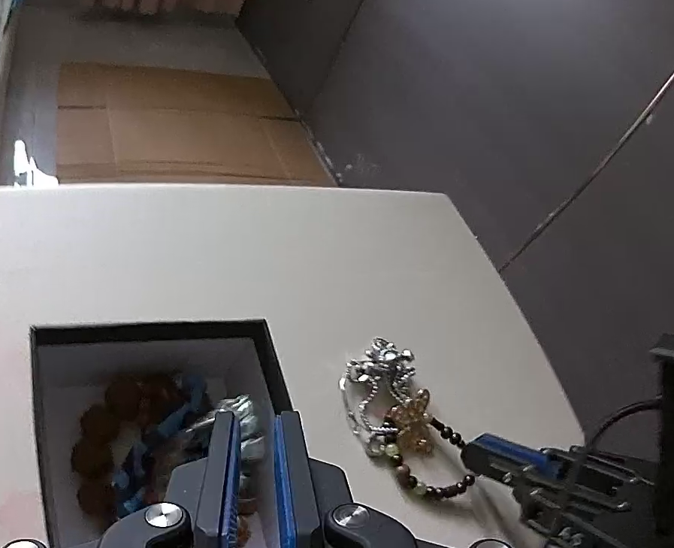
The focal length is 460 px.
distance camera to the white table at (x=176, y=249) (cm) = 27.6
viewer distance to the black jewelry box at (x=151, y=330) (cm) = 17.8
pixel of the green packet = Not in this picture
